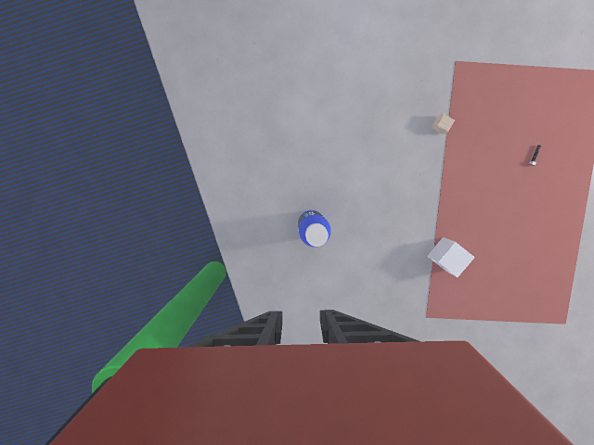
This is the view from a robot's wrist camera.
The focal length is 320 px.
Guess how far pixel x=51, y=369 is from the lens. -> Looks like 132.4 cm.
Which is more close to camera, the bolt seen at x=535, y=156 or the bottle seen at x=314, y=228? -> The bottle sits closer.
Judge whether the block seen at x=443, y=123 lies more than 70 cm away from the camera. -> no
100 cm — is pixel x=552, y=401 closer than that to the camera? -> yes
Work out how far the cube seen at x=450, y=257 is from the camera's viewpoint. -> 51.5 cm, roughly.
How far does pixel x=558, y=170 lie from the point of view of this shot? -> Approximately 54.2 cm.
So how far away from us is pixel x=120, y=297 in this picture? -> I'd estimate 128.8 cm.
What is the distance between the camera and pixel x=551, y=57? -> Looks like 51.9 cm.
